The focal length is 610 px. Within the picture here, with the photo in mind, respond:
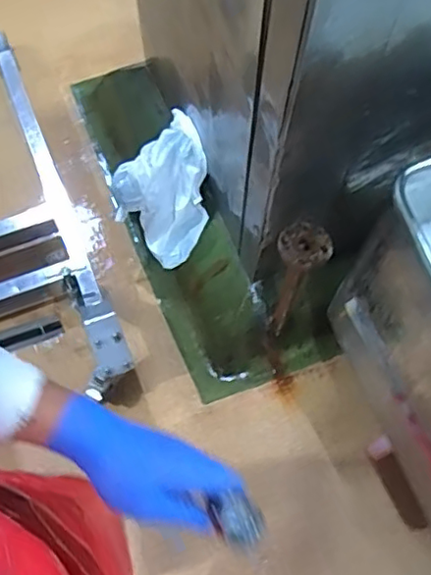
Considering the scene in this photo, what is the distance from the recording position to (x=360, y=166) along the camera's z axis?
115.5 centimetres

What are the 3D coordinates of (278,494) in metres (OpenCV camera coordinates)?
(0.144, 0.482, 1.397)

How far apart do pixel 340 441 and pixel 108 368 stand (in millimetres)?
579

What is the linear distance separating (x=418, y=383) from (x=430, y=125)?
1.514ft

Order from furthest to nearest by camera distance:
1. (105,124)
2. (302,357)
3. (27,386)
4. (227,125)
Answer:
(105,124), (302,357), (227,125), (27,386)

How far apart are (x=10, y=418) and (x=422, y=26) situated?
764 mm

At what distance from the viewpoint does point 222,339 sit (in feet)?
4.761

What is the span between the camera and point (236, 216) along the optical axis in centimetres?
144.2

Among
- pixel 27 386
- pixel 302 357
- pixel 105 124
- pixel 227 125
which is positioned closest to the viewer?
pixel 27 386

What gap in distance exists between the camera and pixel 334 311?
4.155ft

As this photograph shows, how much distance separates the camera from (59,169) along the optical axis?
1.726 meters

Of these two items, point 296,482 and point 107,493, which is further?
point 296,482

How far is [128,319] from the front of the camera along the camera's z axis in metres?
1.567

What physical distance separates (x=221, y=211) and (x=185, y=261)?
162mm

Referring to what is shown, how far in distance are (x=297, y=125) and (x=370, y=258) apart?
283 mm

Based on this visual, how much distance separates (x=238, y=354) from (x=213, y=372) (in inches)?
3.43

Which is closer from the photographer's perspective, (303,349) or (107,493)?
(107,493)

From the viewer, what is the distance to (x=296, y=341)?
4.963ft

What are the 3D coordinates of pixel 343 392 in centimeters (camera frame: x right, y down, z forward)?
(31.0, 26.1, 149.0)

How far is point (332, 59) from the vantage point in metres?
0.857

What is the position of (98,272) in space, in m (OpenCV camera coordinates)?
(-0.313, -0.037, 1.609)

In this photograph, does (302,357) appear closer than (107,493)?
No

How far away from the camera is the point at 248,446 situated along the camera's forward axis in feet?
4.727
